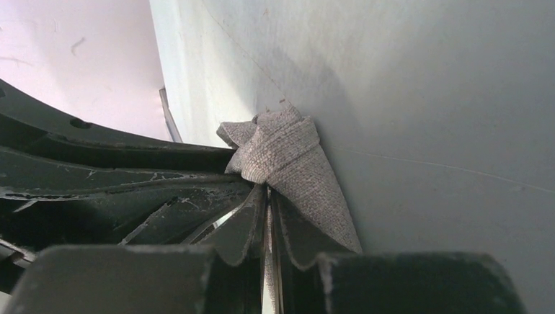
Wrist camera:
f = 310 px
Question: Who is nearer to the camera, the spot at x=316, y=103 or the spot at x=292, y=253? Use a full sentence.
Answer: When the spot at x=316, y=103 and the spot at x=292, y=253 are compared by distance to the camera, the closer is the spot at x=292, y=253.

Question: Tell me which of the spot at x=306, y=68 and the spot at x=118, y=167 sits nearer to the lens. Use a full sentence.
Answer: Of the spot at x=306, y=68 and the spot at x=118, y=167, the lower depth value goes to the spot at x=306, y=68.

Question: So which is further, the spot at x=32, y=66 or the spot at x=31, y=152? Use a full sentence.
Answer: Between the spot at x=32, y=66 and the spot at x=31, y=152, the one lying at greater depth is the spot at x=32, y=66.

Question: What depth would a depth sensor at the camera report for the spot at x=459, y=282? Use a full sentence.
Answer: The z-distance from the camera to the spot at x=459, y=282 is 0.032 m.

Question: Between the spot at x=118, y=167 and the spot at x=31, y=152, how far is it? Use a full sentence.
Answer: The spot at x=31, y=152 and the spot at x=118, y=167 are 0.034 m apart.

Question: How long would a straight line from the spot at x=32, y=66 to the spot at x=316, y=103 be? Use a full sentence.
Answer: Measured in 3D, the distance from the spot at x=32, y=66 to the spot at x=316, y=103 is 0.565 m.

